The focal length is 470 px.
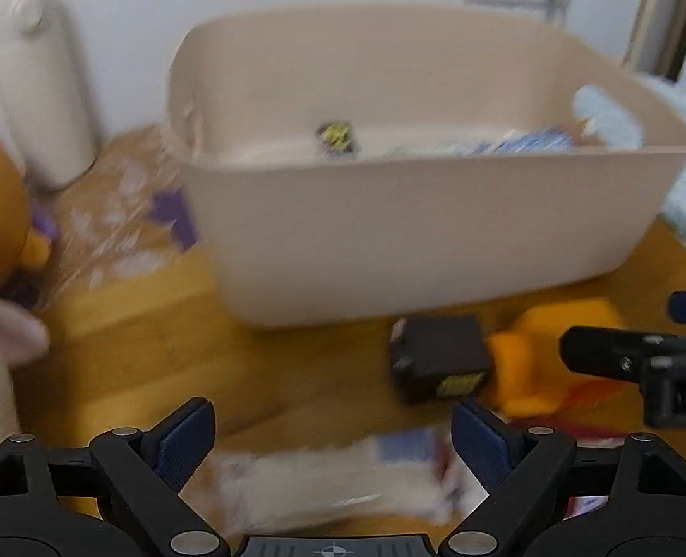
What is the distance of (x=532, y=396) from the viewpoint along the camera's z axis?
0.21 m

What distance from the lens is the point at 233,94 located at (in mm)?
324

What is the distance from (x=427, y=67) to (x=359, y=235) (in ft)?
0.74

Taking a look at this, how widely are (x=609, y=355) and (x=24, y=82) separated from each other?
39.0 centimetres

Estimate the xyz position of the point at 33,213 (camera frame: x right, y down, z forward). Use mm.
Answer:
(-226, -49, 290)

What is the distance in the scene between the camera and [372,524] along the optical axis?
0.625ft

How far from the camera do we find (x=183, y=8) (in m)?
0.35

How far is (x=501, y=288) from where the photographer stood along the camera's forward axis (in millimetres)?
258

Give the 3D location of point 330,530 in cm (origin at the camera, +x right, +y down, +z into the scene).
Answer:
(-0.6, 11.1, 18.8)

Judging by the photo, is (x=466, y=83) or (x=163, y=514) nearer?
(x=163, y=514)

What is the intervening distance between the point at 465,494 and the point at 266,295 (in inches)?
5.25

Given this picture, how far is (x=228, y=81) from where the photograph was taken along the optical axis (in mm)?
315

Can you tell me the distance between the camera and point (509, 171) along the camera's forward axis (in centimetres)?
18.0

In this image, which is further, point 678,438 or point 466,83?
point 466,83

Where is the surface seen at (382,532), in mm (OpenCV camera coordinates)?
(18, 112, 188)

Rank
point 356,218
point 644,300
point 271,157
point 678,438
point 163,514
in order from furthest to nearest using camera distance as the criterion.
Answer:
point 271,157 → point 644,300 → point 678,438 → point 356,218 → point 163,514

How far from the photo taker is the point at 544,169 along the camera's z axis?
184 millimetres

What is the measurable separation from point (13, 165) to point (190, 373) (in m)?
0.19

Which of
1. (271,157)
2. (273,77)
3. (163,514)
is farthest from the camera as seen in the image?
(271,157)

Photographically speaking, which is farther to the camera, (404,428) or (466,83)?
(466,83)

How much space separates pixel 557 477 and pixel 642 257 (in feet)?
1.03

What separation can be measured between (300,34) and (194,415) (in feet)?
0.95

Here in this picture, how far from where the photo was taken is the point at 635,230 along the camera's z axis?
25.1 centimetres
